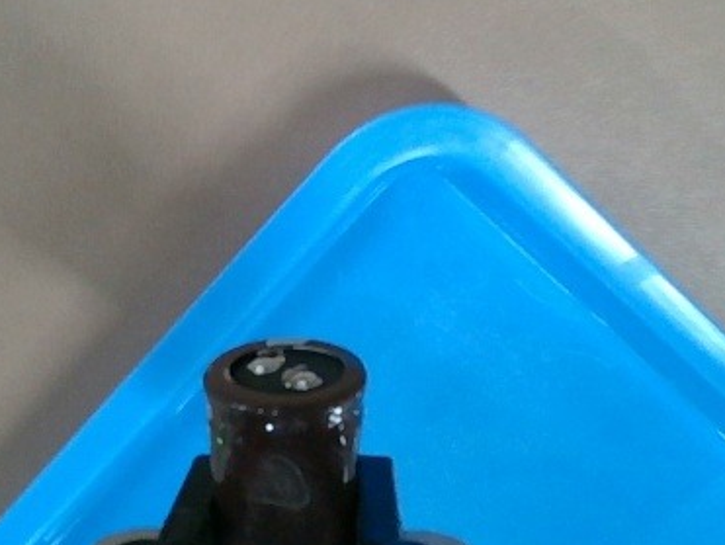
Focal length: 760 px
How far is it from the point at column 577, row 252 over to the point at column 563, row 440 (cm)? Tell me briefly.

About 8.5 cm apart.

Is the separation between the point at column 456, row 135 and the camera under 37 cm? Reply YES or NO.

YES

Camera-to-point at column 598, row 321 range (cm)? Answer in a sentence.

The point at column 598, row 321 sits about 25.1 cm away.

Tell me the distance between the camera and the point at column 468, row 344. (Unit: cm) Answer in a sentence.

That's 25.2 cm.

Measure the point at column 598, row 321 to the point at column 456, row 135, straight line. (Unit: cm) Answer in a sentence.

It comes to 9.1 cm.

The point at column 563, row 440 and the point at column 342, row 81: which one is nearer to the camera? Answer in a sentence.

I'd say the point at column 342, row 81.

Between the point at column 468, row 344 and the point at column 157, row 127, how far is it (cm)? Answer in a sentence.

I get 12.0 cm.

